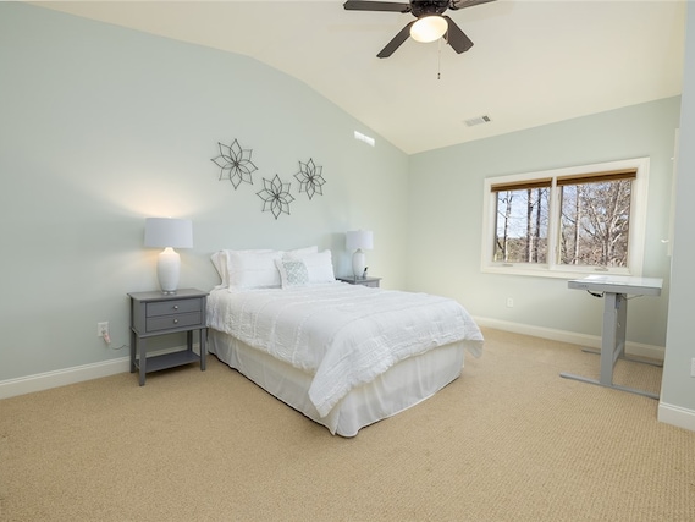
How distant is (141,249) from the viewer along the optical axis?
9.72 ft

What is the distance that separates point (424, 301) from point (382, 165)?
2993mm

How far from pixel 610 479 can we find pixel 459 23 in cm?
323

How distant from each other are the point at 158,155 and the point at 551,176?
4.30 meters

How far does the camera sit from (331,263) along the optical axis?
4.23 metres

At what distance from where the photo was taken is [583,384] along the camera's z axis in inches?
114

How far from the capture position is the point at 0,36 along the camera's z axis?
2.29 m

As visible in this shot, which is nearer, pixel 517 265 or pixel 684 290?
pixel 684 290

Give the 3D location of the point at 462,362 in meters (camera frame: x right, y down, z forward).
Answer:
(0.97, 0.86, 2.94)

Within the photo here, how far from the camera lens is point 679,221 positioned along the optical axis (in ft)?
7.12

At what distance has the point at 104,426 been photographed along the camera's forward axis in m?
2.05

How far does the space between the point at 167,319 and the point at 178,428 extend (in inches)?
39.0

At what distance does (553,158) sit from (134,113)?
4459mm

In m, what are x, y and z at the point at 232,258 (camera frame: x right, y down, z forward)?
(-1.14, -0.02, 3.36)

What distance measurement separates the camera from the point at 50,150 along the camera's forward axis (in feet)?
8.21

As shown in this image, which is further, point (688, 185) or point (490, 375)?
point (490, 375)

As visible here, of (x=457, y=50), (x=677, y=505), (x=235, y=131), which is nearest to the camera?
(x=677, y=505)

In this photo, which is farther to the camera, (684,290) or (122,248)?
(122,248)

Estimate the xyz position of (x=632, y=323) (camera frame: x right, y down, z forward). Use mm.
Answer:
(2983, 654, 3685)

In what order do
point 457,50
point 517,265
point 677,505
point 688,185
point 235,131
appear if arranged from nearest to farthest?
point 677,505
point 688,185
point 457,50
point 235,131
point 517,265

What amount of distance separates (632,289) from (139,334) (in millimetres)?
3770

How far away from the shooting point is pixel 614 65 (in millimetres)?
3113

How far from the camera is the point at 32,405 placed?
228 cm
